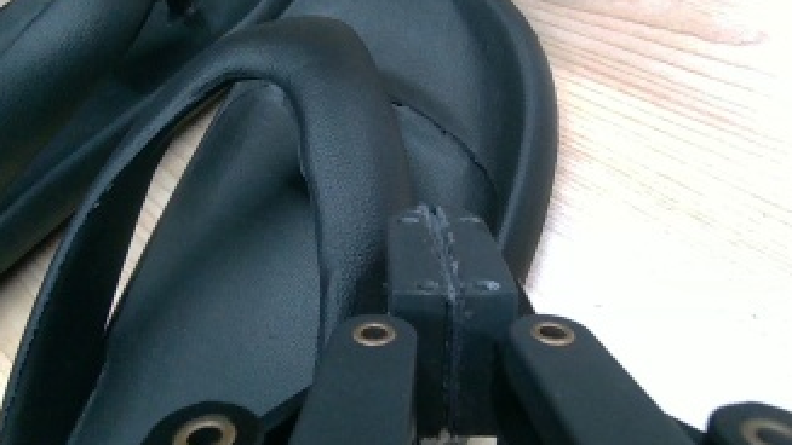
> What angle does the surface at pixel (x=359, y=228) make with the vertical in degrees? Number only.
61
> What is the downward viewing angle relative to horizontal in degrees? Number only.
64
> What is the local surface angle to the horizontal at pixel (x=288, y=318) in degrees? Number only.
3
